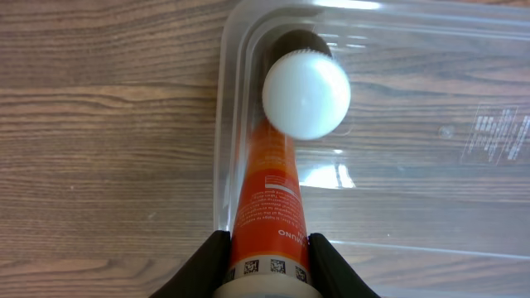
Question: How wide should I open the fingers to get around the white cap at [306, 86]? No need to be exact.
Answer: 3 cm

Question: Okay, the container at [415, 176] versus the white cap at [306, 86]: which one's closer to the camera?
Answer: the white cap

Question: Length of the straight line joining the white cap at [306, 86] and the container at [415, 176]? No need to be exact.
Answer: 18 cm

